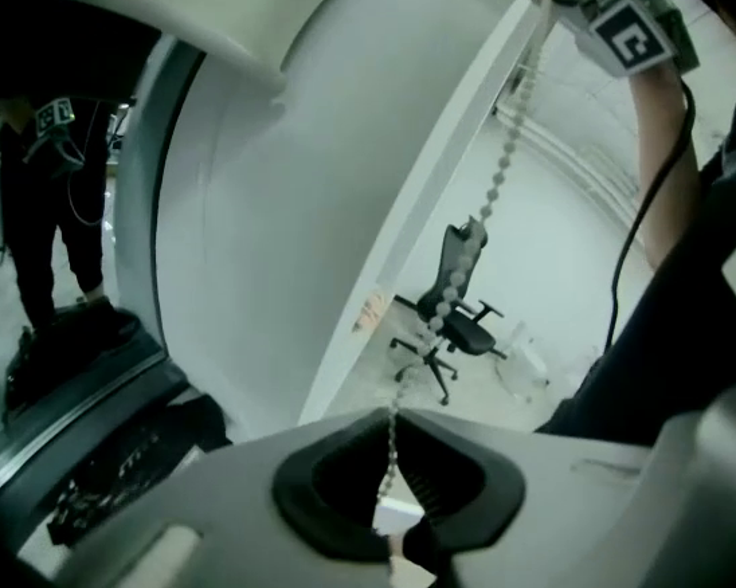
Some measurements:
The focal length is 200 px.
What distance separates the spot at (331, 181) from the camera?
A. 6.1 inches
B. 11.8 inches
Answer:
A
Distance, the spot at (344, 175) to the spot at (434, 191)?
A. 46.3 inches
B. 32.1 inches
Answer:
B
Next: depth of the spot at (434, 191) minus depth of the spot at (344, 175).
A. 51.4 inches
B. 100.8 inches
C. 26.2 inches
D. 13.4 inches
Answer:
C
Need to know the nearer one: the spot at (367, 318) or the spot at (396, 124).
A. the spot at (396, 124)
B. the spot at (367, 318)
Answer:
A
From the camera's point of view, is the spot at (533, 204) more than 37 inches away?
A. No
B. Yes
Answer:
B
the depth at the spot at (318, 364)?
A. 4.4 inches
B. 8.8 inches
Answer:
B
